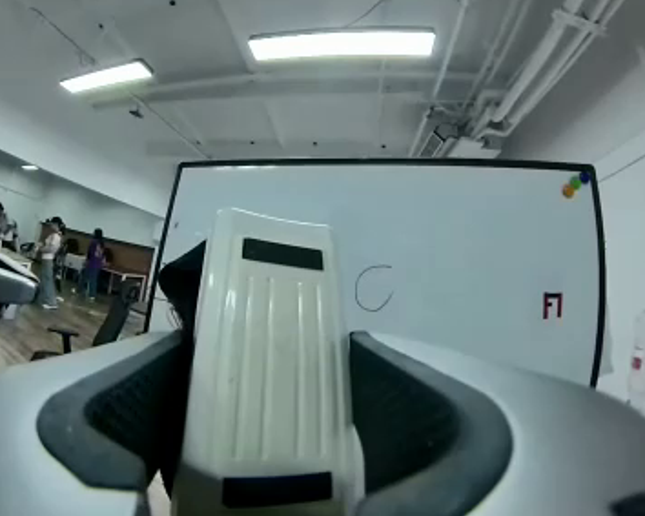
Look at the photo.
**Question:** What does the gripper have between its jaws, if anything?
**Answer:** It is holding a whitish object with long ridges and a black strip near each end.

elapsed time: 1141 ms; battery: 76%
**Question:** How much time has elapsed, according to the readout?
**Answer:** 1141 ms

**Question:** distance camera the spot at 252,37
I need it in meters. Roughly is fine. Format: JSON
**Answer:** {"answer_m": 1.47}

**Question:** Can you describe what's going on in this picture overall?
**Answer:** A gripper is holding a pale, ridged object in front of a large black-framed whiteboard that has a curved line drawn on it. Behind and to the left is an open room with a wooden-looking floor, a dark chair and a few people standing near tables. Bright lights and exposed pipes run along the white ceiling.

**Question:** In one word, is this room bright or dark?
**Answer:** Bright

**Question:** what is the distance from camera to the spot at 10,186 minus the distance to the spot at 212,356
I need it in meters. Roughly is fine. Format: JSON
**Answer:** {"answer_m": 3.28}

